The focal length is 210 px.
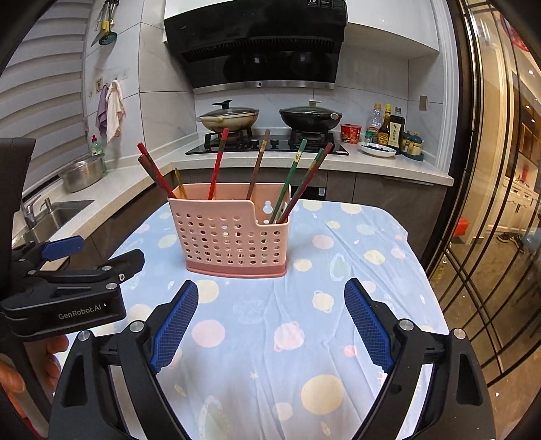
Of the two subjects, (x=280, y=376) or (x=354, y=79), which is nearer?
(x=280, y=376)

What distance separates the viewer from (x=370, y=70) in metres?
0.951

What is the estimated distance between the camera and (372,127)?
3.538ft

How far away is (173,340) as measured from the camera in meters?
0.079

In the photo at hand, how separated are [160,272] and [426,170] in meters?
1.078

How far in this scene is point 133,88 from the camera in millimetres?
641

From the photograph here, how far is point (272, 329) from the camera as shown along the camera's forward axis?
26.9 centimetres

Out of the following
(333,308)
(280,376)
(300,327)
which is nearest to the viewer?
(280,376)

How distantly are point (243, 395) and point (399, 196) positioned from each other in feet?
3.054

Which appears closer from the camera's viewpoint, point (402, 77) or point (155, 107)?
point (155, 107)

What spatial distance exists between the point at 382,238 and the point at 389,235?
0.028m

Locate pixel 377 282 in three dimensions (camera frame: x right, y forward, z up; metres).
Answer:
(0.189, 0.334, -0.098)

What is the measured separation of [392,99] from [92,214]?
165.6 cm

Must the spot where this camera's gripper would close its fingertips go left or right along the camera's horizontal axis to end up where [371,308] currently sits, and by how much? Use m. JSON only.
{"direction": "right", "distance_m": 0.046}

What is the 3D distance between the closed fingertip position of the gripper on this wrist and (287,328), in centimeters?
17.7

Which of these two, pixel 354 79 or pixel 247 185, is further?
pixel 354 79

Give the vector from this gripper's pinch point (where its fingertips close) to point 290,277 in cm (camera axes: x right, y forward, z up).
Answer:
(3.2, 22.6, -4.9)

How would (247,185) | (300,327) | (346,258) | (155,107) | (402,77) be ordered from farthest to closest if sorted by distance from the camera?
(402,77) > (155,107) > (346,258) > (247,185) > (300,327)

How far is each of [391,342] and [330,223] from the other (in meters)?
0.444

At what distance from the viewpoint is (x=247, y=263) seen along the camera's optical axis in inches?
13.48

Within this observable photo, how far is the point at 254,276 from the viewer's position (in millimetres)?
354

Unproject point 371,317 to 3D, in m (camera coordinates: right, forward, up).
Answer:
(0.046, 0.082, -0.041)

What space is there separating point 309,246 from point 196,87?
127.7cm

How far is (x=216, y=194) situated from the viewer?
13.44 inches

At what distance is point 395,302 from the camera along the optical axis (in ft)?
0.964

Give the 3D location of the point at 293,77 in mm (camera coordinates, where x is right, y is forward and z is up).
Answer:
(126, 1002, 882)

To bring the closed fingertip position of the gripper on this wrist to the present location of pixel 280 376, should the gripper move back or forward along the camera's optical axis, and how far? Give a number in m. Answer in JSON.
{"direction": "forward", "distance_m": 0.082}
